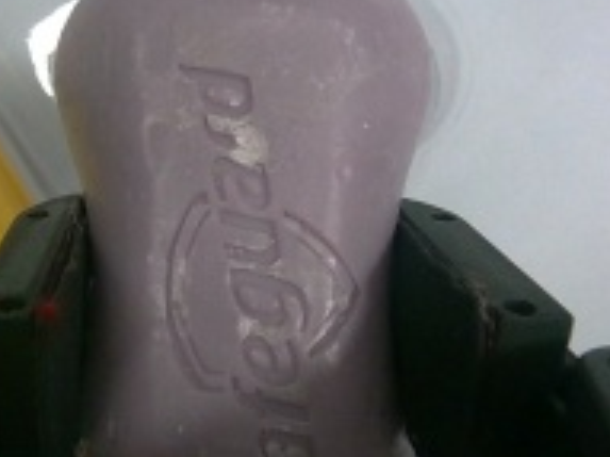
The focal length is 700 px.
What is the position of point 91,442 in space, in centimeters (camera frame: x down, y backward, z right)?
(2.5, -7.7, -2.5)

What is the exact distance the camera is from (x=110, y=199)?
0.263 ft

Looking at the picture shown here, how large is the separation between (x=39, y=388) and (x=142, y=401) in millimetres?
11

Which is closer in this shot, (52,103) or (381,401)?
(381,401)

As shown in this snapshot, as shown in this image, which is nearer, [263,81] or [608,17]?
[263,81]

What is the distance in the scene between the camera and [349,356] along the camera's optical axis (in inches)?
3.10

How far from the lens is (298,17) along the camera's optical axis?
8.1 centimetres

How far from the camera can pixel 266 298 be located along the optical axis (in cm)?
7.6

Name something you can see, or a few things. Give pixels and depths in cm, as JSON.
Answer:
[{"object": "lilac soap bar", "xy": [244, 279], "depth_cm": 7.6}]

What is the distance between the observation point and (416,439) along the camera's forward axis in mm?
85

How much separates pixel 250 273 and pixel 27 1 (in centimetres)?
12.8

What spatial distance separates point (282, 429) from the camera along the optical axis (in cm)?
7.3

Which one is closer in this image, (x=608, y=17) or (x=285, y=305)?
(x=285, y=305)

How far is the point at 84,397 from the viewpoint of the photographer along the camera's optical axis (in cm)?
8.0

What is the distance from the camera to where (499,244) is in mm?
183

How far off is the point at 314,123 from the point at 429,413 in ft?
0.115

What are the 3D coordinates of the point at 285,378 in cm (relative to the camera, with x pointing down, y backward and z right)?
(1.6, -7.4, -0.2)
